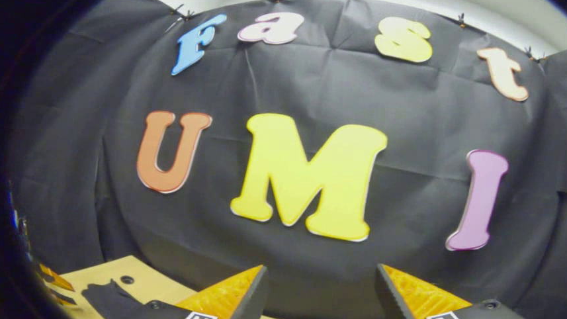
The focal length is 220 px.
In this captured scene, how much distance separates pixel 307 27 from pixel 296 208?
2.296 ft

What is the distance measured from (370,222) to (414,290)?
0.415m

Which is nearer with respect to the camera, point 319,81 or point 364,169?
point 364,169

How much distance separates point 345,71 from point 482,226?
67.5cm

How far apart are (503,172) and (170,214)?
3.432 feet

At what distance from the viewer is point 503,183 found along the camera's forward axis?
1.218ft

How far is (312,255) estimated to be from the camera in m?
0.477

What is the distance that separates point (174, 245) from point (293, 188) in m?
0.431

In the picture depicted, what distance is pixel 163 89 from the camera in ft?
2.317

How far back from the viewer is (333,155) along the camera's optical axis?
521 mm

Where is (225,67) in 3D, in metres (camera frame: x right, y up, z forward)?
(-0.208, 0.356, 0.649)

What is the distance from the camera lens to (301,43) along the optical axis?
0.623m

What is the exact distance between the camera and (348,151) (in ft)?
1.687

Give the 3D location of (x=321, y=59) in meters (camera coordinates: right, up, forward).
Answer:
(0.107, 0.371, 0.609)

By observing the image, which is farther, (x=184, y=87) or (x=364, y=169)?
(x=184, y=87)

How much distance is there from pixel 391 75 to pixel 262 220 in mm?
616

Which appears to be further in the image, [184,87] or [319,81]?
[184,87]

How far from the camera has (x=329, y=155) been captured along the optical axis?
0.523 meters

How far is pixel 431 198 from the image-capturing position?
1.420 feet

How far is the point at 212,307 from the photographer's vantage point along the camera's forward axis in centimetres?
8.0

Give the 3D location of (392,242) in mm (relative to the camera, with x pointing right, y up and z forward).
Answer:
(262, -230, 432)
